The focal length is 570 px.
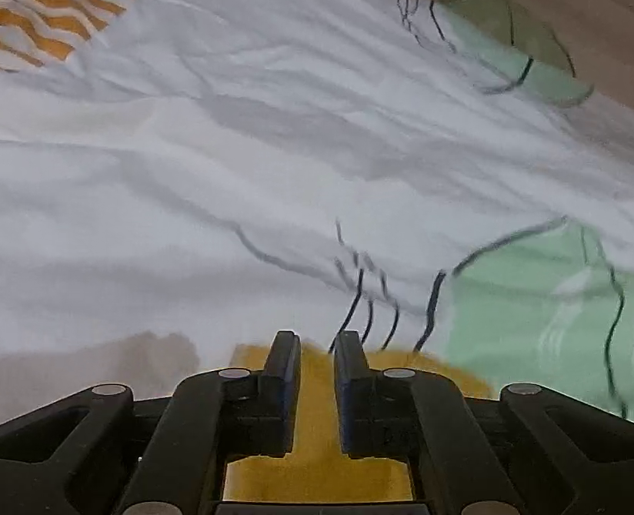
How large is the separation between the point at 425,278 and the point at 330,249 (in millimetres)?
52

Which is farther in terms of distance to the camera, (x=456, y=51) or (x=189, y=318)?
(x=456, y=51)

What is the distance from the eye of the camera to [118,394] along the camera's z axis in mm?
91

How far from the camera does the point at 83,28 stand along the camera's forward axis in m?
0.343

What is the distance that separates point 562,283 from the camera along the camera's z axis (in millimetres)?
318

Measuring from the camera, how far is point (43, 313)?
19.5cm

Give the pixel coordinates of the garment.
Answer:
[319, 473]

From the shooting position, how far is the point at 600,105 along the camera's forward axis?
1.920ft

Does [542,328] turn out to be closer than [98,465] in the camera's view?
No

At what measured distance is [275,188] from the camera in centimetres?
29.4

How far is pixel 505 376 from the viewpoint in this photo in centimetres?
26.2

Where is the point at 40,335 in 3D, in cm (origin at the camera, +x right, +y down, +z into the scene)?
(-9.9, 2.9, 18.8)

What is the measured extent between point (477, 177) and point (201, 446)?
32.6 centimetres

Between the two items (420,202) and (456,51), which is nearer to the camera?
(420,202)

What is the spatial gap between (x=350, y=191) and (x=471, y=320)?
96 millimetres

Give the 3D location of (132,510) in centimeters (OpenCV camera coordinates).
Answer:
(-2.3, 3.2, 6.3)

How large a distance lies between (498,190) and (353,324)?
172 mm

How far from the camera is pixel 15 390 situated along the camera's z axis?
0.556 ft
